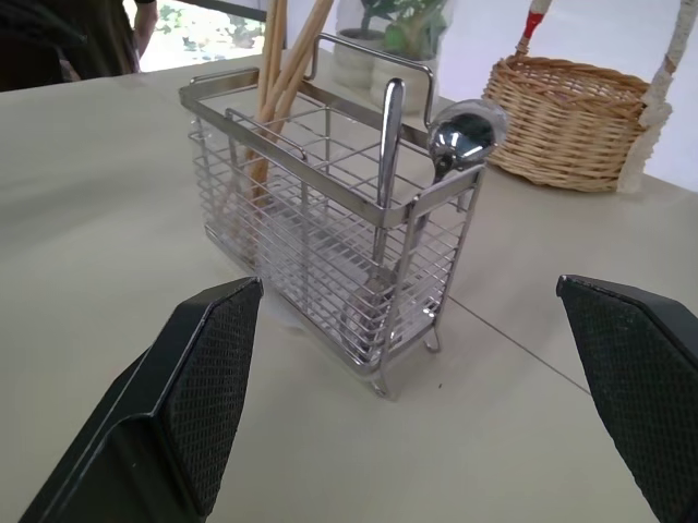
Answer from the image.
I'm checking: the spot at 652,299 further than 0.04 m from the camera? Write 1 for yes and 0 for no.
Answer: 1
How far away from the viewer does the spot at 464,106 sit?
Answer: 0.267 m.
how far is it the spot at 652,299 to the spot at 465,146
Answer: Approximately 0.191 m.
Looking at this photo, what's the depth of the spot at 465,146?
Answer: It's roughly 0.252 m from the lens.
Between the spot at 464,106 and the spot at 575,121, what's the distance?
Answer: Straight line: 0.270 m.
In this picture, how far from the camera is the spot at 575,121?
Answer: 0.463 m or so.
